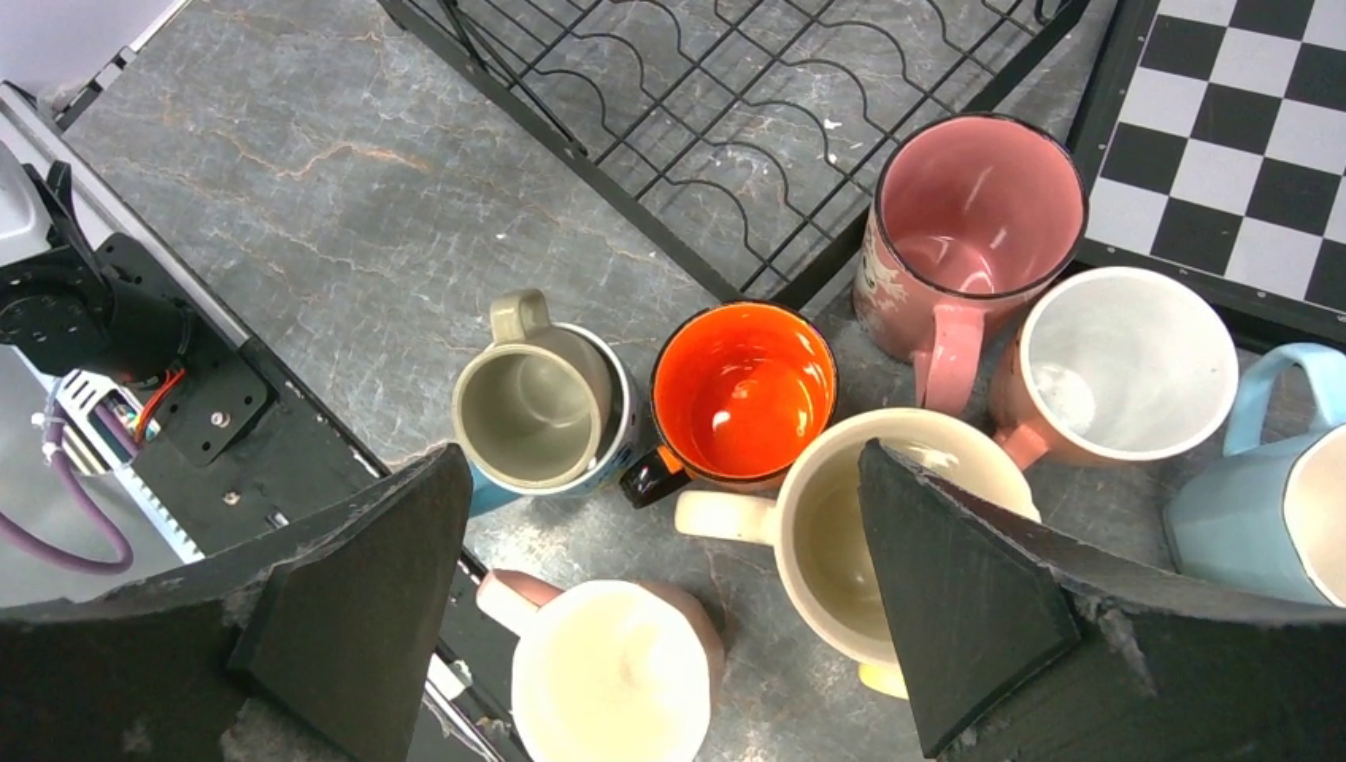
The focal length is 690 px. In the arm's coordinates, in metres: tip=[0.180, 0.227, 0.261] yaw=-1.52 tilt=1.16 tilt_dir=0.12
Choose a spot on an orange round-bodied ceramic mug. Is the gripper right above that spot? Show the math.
Orange round-bodied ceramic mug: pixel (745, 365)
Where the gripper would land: (721, 510)
Gap right in the image ≈ 0.005 m
Gap up in the image ≈ 0.092 m
Image right, in the arm's axes = (cos(yaw), sin(yaw)) = (cos(-1.52), sin(-1.52)) = (0.051, -0.999)
Image up, in the arm's axes = (-sin(yaw), cos(yaw)) = (0.999, 0.051)
Move = gap right * image right + gap up * image up = 0.005 * (0.051, -0.999) + 0.092 * (0.999, 0.051) = (0.092, 0.000) m
Goal = tip + move = (0.180, 0.227) + (0.092, 0.000) = (0.272, 0.227) m
Distance to move = sqrt(0.092^2 + 0.000^2) = 0.092 m
Lined up (within 0.02 m)? 0.092 >= 0.02, so no
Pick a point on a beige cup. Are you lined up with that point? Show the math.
Beige cup: pixel (805, 523)
Where the gripper would land: (721, 510)
Gap right in the image ≈ 0.032 m
Gap up in the image ≈ -0.006 m
Image right, in the arm's axes = (cos(yaw), sin(yaw)) = (cos(-1.52), sin(-1.52)) = (0.051, -0.999)
Image up, in the arm's axes = (-sin(yaw), cos(yaw)) = (0.999, 0.051)
Move = gap right * image right + gap up * image up = 0.032 * (0.051, -0.999) + (-0.006) * (0.999, 0.051) = (-0.004, -0.032) m
Goal = tip + move = (0.180, 0.227) + (-0.004, -0.032) = (0.176, 0.195) m
Distance to move = sqrt((-0.004)^2 + (-0.032)^2) = 0.032 m
Lined up (within 0.02 m)? 0.032 >= 0.02, so no
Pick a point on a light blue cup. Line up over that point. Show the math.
Light blue cup: pixel (1254, 519)
Where the gripper would land: (721, 510)
Gap right in the image ≈ 0.204 m
Gap up in the image ≈ -0.005 m
Image right, in the arm's axes = (cos(yaw), sin(yaw)) = (cos(-1.52), sin(-1.52)) = (0.051, -0.999)
Image up, in the arm's axes = (-sin(yaw), cos(yaw)) = (0.999, 0.051)
Move = gap right * image right + gap up * image up = 0.204 * (0.051, -0.999) + (-0.005) * (0.999, 0.051) = (0.005, -0.204) m
Goal = tip + move = (0.180, 0.227) + (0.005, -0.204) = (0.185, 0.023) m
Distance to move = sqrt(0.005^2 + (-0.204)^2) = 0.204 m
Lined up to begin with (within 0.02 m)? 0.204 >= 0.02, so no
